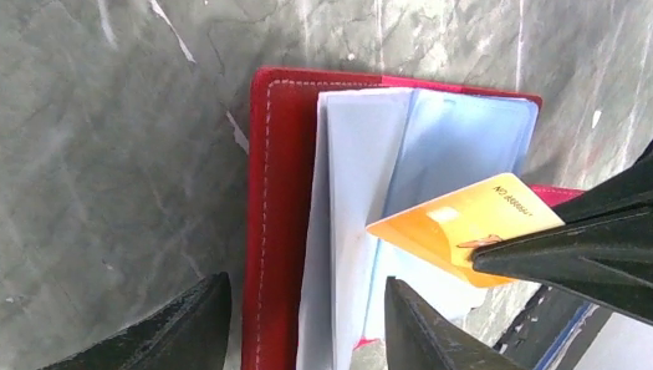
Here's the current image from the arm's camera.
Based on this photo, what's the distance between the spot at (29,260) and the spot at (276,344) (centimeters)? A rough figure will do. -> Looks like 7 cm.
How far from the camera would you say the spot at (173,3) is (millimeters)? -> Depth: 127 mm.
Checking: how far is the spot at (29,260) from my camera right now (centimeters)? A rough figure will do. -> I'd say 12 cm.
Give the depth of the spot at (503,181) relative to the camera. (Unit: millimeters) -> That's 163 mm.
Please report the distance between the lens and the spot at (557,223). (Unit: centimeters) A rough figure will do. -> Roughly 18 cm.
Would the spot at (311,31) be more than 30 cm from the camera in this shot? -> No
